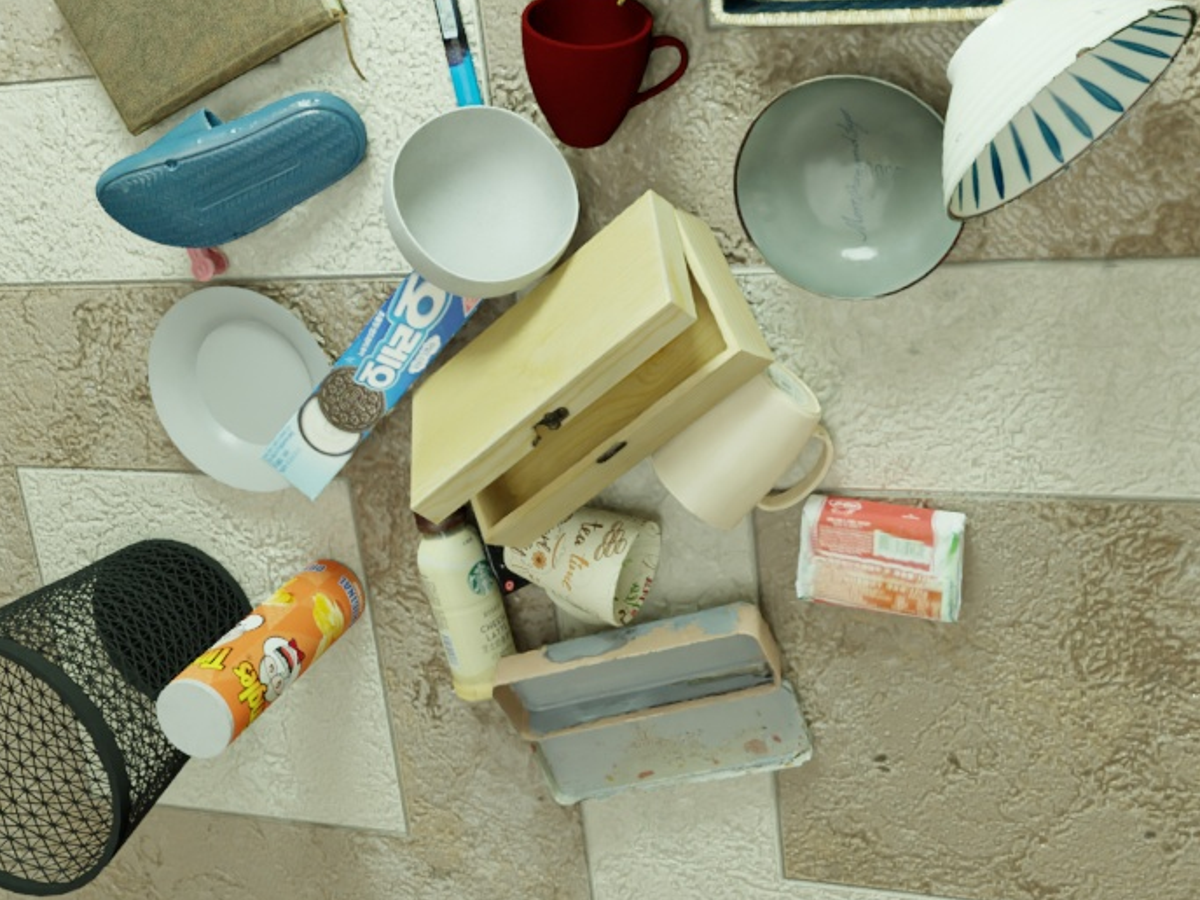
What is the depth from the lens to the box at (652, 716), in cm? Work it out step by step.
Edges: (506, 716), (781, 655)
Actual size across the line of sight ≈ 21.4 cm
Size in the image = √((781 - 506)² + (716 - 655)²) = 282 px
Focal length ≈ 1600 px
Distance = focal length × actual size / size in the image = 1600 × 21.4 / 282 = 121.4 cm
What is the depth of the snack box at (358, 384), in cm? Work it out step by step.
Edges: (445, 290), (287, 481)
Actual size across the line of sight ≈ 18.6 cm
Size in the image = √((445 - 287)² + (481 - 290)²) = 248 px
Distance = focal length × actual size / size in the image = 1600 × 18.6 / 248 = 120.0 cm
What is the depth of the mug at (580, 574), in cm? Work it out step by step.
Edges: (501, 560), (659, 560)
Actual size across the line of sight ≈ 11.9 cm
Size in the image = 659 - 501 = 158 px
Distance = focal length × actual size / size in the image = 1600 × 11.9 / 158 = 120.5 cm
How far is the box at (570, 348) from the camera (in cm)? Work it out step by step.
Edges: (412, 508), (729, 268)
Actual size across the line of sight ≈ 27.5 cm
Size in the image = √((729 - 412)² + (508 - 268)²) = 398 px
Distance = focal length × actual size / size in the image = 1600 × 27.5 / 398 = 110.6 cm
